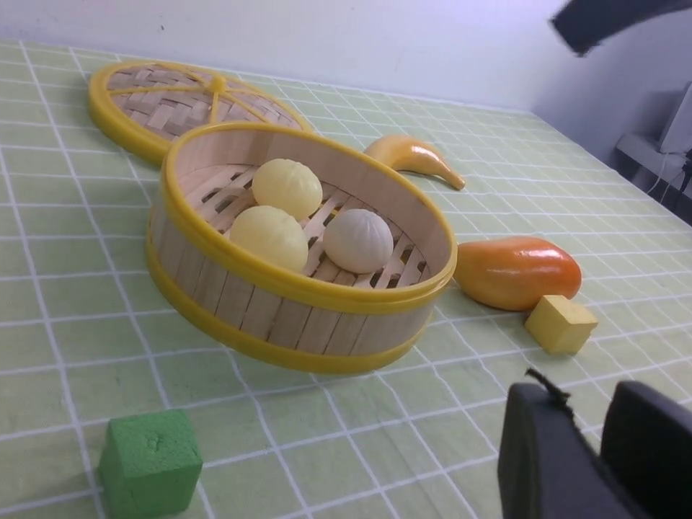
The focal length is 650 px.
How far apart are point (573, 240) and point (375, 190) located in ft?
1.002

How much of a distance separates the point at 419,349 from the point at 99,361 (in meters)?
0.222

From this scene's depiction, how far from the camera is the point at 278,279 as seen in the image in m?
0.373

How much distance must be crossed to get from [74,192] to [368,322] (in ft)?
0.785

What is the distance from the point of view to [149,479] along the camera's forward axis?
0.911 feet

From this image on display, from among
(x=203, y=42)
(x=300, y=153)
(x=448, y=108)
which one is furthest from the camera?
(x=448, y=108)

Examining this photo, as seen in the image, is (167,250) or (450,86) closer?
(167,250)

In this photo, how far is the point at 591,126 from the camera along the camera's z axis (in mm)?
1253

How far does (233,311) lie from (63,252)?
4.77 inches

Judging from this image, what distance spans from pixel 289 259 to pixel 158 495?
0.560 feet

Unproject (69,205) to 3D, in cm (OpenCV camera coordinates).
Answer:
(-19.5, -3.8, 45.6)

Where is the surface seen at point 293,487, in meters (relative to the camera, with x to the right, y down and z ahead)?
(-0.028, 0.119, 0.338)

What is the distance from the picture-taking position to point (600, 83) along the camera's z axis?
1.185 meters

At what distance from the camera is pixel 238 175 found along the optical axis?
0.527 m

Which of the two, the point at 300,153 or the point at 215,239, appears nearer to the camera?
the point at 215,239

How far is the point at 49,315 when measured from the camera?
369 mm

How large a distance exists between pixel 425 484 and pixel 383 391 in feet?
0.224

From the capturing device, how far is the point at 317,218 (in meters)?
0.511

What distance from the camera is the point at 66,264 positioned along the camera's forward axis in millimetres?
407

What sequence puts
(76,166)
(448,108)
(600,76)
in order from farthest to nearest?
1. (600,76)
2. (448,108)
3. (76,166)

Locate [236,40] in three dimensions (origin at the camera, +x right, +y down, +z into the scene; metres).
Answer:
(-0.130, -0.259, 0.771)

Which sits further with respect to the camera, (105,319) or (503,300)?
(503,300)

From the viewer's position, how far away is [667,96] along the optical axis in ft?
4.337
